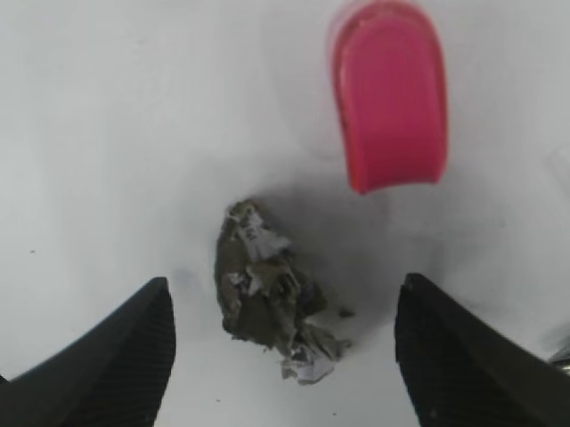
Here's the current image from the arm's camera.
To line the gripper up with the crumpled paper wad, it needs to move 0.4 cm to the left.
